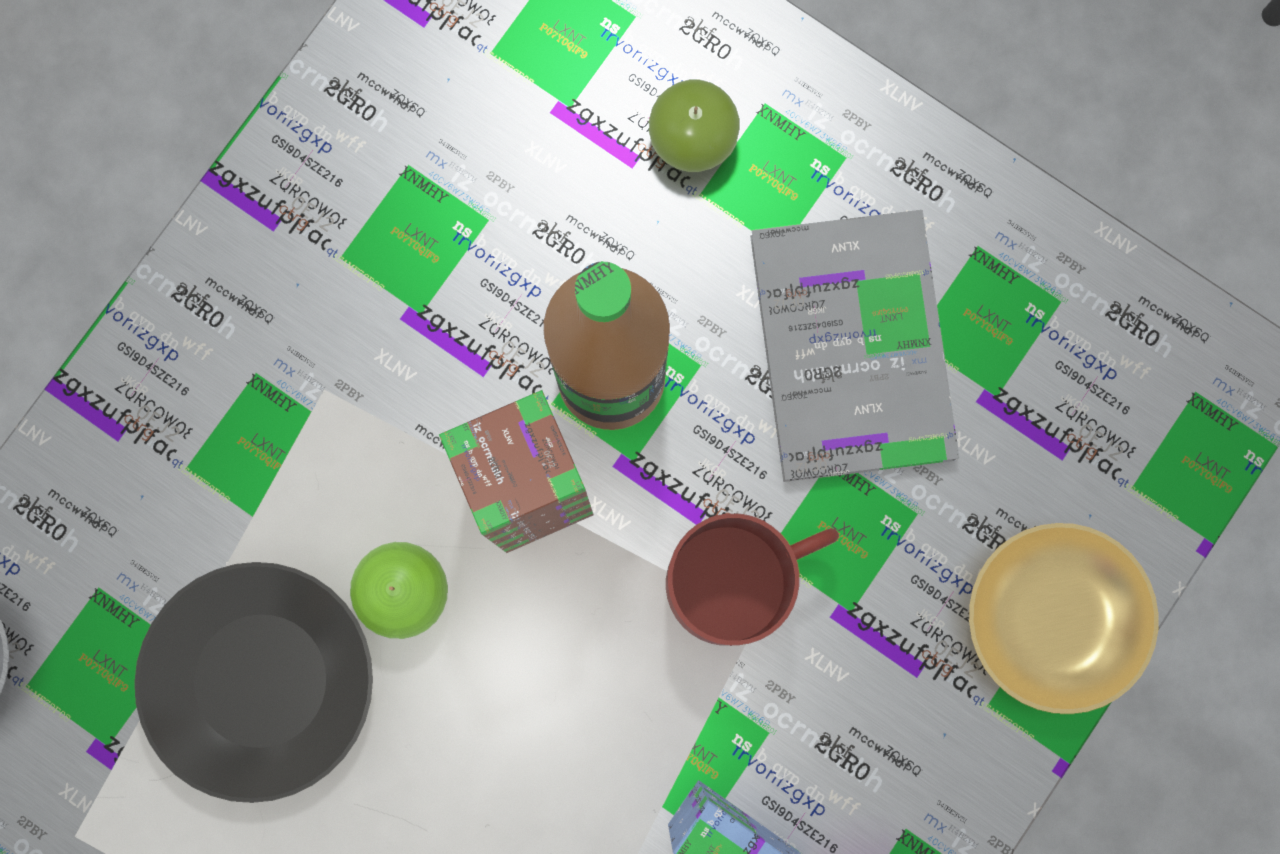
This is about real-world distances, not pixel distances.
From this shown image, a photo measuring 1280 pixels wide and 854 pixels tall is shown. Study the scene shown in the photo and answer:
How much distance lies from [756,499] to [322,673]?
32.3cm

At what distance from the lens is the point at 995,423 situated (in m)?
1.23

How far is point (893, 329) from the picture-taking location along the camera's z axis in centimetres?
122.0

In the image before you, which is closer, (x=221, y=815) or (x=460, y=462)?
(x=460, y=462)

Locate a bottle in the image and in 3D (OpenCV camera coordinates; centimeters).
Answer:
(608, 345), at (-1.8, -4.7, 100.0)

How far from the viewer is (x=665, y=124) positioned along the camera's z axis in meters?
1.20

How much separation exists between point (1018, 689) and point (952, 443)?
173 millimetres

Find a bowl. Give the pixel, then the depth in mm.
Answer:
(1063, 618), 1207 mm

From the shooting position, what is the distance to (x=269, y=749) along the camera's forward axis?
3.915 feet

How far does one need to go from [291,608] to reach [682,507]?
0.913 ft

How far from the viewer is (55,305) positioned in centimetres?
205.8

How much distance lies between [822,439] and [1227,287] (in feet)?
3.41

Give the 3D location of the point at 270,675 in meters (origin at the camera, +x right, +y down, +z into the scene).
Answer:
(-0.254, 0.171, 1.201)

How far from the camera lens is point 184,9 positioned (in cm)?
210.4

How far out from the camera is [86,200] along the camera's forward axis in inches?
81.65

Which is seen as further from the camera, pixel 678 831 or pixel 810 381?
pixel 810 381

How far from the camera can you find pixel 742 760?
119.8cm

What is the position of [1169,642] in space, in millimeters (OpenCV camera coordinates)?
(608, 248, 2010)
